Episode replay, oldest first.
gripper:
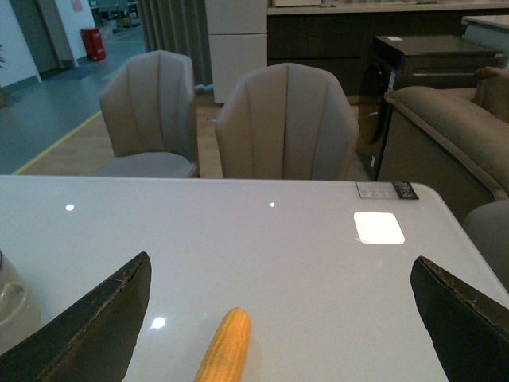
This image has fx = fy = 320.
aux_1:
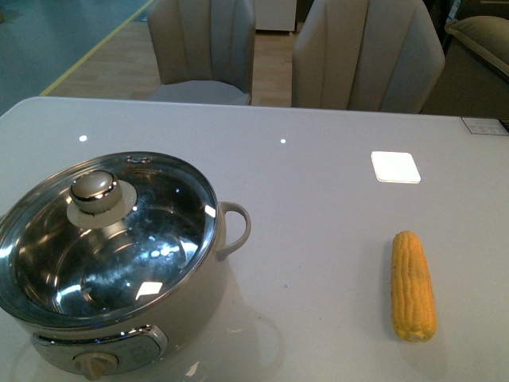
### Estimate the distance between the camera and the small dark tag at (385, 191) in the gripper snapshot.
0.785m

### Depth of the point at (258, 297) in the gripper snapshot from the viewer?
0.510m

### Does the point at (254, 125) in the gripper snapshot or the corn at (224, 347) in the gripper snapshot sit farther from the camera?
The point at (254, 125) in the gripper snapshot

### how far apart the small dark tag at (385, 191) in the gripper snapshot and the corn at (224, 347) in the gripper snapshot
0.581m

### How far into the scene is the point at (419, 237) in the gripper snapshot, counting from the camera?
0.643m

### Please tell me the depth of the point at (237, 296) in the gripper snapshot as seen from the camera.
0.513m

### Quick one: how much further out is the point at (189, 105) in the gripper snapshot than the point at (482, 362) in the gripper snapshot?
1.151m

